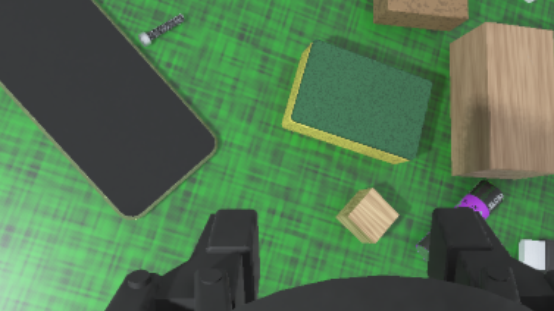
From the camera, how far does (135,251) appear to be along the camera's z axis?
37.1 centimetres

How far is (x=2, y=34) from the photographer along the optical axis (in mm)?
361

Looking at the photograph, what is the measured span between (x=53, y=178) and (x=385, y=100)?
215mm

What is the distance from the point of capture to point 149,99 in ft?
1.232

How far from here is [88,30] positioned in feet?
1.222

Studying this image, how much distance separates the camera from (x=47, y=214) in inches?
14.27

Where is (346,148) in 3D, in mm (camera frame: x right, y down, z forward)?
(49, -5, 409)

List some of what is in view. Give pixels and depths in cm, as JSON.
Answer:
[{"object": "sponge", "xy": [357, 103], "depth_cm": 38.0}, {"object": "phone", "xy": [88, 88], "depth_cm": 36.8}, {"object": "bolt", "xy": [159, 30], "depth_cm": 38.3}, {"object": "block", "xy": [368, 216], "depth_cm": 38.0}]

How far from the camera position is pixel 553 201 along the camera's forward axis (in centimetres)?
44.0

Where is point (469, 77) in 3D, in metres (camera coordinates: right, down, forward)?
(0.136, -0.056, 0.405)

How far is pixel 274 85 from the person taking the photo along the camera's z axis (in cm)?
40.3

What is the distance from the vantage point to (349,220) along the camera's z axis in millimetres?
383
